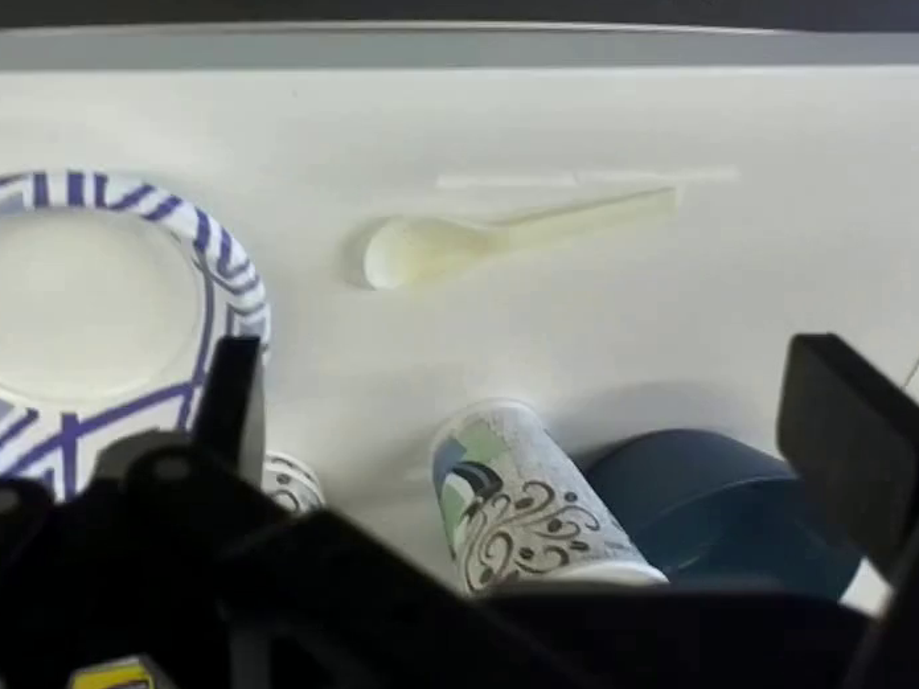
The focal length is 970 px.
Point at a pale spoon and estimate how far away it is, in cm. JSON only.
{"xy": [513, 238], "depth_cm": 42.3}
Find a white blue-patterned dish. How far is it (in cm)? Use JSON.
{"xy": [61, 304], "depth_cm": 38.8}
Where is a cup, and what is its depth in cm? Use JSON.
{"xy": [532, 508], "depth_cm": 41.1}
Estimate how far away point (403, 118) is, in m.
0.385
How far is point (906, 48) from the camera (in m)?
0.445
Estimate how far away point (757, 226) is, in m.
0.455
